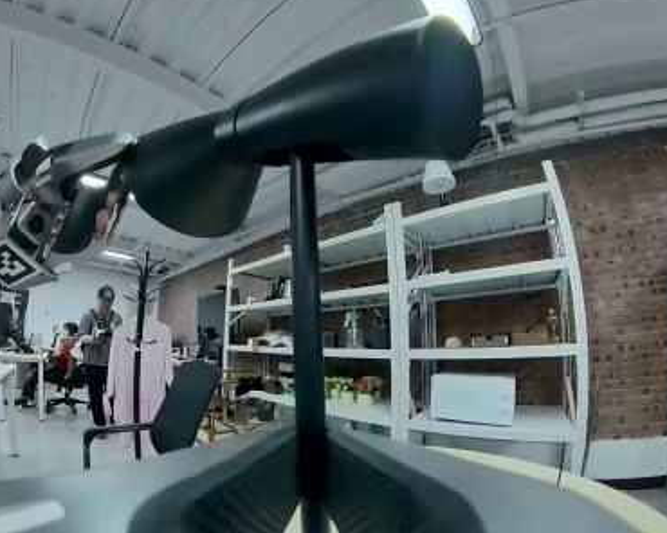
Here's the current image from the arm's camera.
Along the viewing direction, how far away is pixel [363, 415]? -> Around 5.4 ft.
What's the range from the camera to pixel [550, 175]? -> Around 4.0 ft.
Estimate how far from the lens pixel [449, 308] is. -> Around 6.7 ft.
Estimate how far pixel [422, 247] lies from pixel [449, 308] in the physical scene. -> Around 1.8 ft.
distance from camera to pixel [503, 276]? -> Around 4.3 ft.
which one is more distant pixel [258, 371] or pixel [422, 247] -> Pixel [258, 371].
